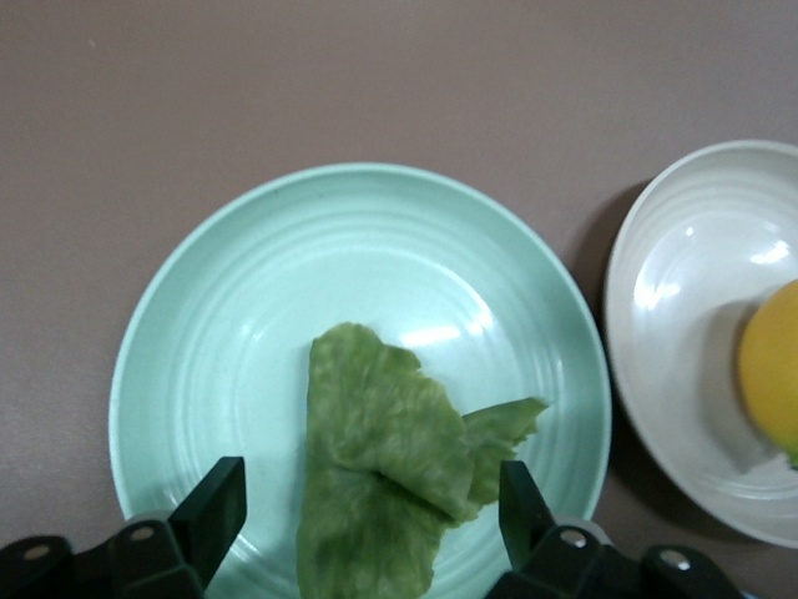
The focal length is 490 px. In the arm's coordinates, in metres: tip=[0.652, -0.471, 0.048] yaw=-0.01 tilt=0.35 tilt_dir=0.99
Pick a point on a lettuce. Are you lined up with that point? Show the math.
Lettuce: pixel (388, 463)
Where the gripper would land: (361, 474)
Offset right in the picture ≈ 0.011 m
Offset up in the picture ≈ 0.004 m
Picture right, in the arm's axes = (cos(yaw), sin(yaw)) = (cos(-0.01), sin(-0.01)) = (1.000, -0.010)
Picture up, in the arm's axes = (-sin(yaw), cos(yaw)) = (0.010, 1.000)
Move = offset right × picture right + offset up × picture up = 0.011 × (1.000, -0.010) + 0.004 × (0.010, 1.000) = (0.011, 0.004) m
Goal = tip + move = (0.652, -0.471) + (0.011, 0.004) = (0.663, -0.467) m
Distance to move = √(0.011² + 0.004²) = 0.012 m
Lined up (within 0.02 m)? 0.012 < 0.02, so yes
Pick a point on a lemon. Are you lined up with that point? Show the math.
Lemon: pixel (776, 371)
Where the gripper would land: (361, 474)
Offset right in the picture ≈ 0.179 m
Offset up in the picture ≈ 0.039 m
Picture right, in the arm's axes = (cos(yaw), sin(yaw)) = (cos(-0.01), sin(-0.01)) = (1.000, -0.010)
Picture up, in the arm's axes = (-sin(yaw), cos(yaw)) = (0.010, 1.000)
Move = offset right × picture right + offset up × picture up = 0.179 × (1.000, -0.010) + 0.039 × (0.010, 1.000) = (0.179, 0.037) m
Goal = tip + move = (0.652, -0.471) + (0.179, 0.037) = (0.831, -0.434) m
Distance to move = √(0.179² + 0.037²) = 0.183 m
Lined up (within 0.02 m)? 0.183 ≥ 0.02, so no
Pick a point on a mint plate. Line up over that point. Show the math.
Mint plate: pixel (188, 326)
Where the gripper would land: (361, 474)
Offset right in the picture ≈ -0.070 m
Offset up in the picture ≈ 0.061 m
Picture right, in the arm's axes = (cos(yaw), sin(yaw)) = (cos(-0.01), sin(-0.01)) = (1.000, -0.010)
Picture up, in the arm's axes = (-sin(yaw), cos(yaw)) = (0.010, 1.000)
Move = offset right × picture right + offset up × picture up = -0.070 × (1.000, -0.010) + 0.061 × (0.010, 1.000) = (-0.069, 0.062) m
Goal = tip + move = (0.652, -0.471) + (-0.069, 0.062) = (0.583, -0.409) m
Distance to move = √((-0.069)² + 0.062²) = 0.093 m
Lined up before the move (within 0.02 m)? 0.093 ≥ 0.02, so no
